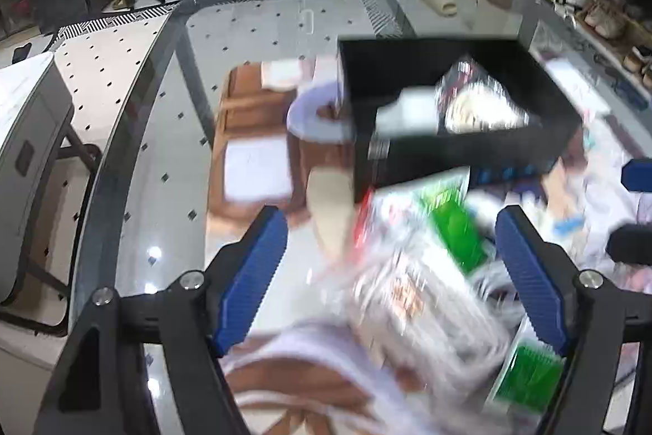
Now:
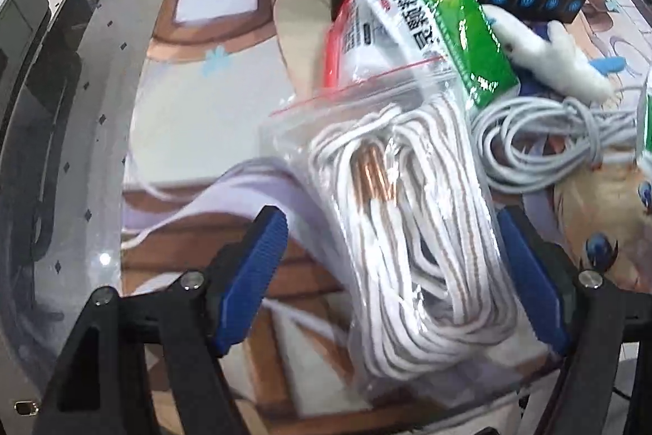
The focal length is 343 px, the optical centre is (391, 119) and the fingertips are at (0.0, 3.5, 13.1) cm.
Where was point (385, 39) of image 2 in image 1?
[395, 238]
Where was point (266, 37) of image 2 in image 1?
[304, 218]
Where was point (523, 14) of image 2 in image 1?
[505, 182]
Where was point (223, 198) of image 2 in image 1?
[288, 343]
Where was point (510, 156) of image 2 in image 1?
[487, 306]
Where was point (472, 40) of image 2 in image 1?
[456, 235]
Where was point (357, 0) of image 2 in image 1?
[373, 205]
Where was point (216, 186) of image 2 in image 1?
[282, 335]
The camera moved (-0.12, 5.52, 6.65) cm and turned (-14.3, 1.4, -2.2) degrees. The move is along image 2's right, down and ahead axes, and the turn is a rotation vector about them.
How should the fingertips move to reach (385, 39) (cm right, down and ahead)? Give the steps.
Match in image 1: (395, 238)
Lens distortion: small
Corrected for the turn = (395, 238) rotated by (14.3, -1.4, 2.2) degrees = (384, 148)
Shift in y = 148 - 39 = 109 px
Pixels from centre = 148 - 119 = 29 px
Depth = (focal length * move down - pixels from centre * move ahead) / shift = (343 * 5.52 - 29 * 6.65) / 109 = (1893.36 - 192.85) / 109 = 1700.51 / 109 = 15.6 cm
Right of the camera = (x - centre x) * depth / focal length = (385 - 391) * 15.6 / 343 = -0.3 cm
Down from the camera = (y - centre y) * depth / focal length = (39 - 119) * 15.6 / 343 = -3.6 cm
Offset = (right, down, depth) - fingertips = (-0.3, -3.6, 15.6) - (0.0, 3.5, 13.1) = (-0.3, -7.1, 2.5) cm
Between the fingers? no
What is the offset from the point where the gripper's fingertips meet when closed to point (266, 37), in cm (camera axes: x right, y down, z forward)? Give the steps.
Match in image 1: (304, 218)
Lens distortion: too large to triangulate
Depth: about 17.7 cm
Right of the camera: about -6.9 cm
Down from the camera: about -4.6 cm
Offset = (right, down, depth) - fingertips = (-6.9, -4.6, 17.7) - (0.0, 3.5, 13.1) = (-6.9, -8.1, 4.6) cm
Between the fingers? no
